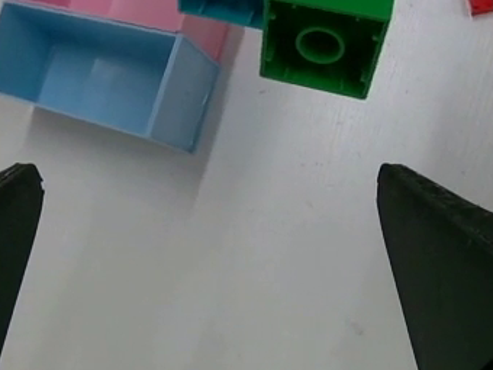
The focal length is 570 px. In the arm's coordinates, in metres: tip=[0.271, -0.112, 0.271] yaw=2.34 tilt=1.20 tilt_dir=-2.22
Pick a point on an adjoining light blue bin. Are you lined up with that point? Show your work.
Adjoining light blue bin: at (142, 81)
Where the gripper would land, going straight down: (360, 236)
Error right in the image ≈ -0.164 m
Error up in the image ≈ 0.130 m
Image right, in the arm's axes = (cos(yaw), sin(yaw)) = (cos(2.34), sin(2.34)) = (-0.696, 0.718)
Image up, in the arm's axes = (-sin(yaw), cos(yaw)) = (-0.718, -0.696)
Move = error right · image right + error up · image up = -0.164 · (-0.696, 0.718) + 0.130 · (-0.718, -0.696) = (0.021, -0.208) m
Goal = tip + move = (0.271, -0.112) + (0.021, -0.208) = (0.292, -0.320) m
Distance to move = √(0.021² + (-0.208)²) = 0.209 m
Lined up (within 0.02 m)? 0.209 ≥ 0.02, so no
